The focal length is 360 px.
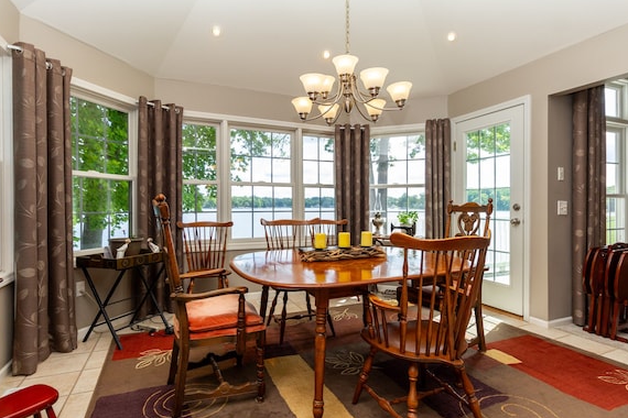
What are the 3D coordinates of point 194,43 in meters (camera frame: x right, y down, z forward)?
(-1.15, -1.60, 3.49)

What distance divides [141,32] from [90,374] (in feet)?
9.06

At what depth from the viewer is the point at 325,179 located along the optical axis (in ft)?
15.3

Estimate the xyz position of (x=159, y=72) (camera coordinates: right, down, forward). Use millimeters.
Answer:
(-1559, -1379, 3626)

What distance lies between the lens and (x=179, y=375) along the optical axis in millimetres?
1777

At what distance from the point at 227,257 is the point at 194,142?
133cm

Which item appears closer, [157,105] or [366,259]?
[366,259]

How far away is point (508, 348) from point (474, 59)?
2714 mm

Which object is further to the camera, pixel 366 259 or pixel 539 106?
pixel 539 106

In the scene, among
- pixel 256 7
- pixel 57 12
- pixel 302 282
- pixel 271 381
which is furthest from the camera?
pixel 256 7

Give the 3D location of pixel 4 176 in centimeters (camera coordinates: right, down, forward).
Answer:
(-204, -21, 235)

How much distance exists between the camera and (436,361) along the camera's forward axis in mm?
1598

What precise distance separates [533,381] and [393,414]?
1167mm

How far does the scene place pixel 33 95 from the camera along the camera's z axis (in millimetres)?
2373

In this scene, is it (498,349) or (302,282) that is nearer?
(302,282)

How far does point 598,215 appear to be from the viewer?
136 inches

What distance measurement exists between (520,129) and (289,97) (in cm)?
250

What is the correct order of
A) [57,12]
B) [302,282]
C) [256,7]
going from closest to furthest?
[302,282] < [57,12] < [256,7]

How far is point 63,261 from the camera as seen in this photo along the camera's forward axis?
258cm

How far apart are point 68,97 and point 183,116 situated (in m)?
1.20

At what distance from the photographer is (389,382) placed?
220 cm

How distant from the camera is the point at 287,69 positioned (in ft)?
13.1

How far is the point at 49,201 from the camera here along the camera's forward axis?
2548 mm
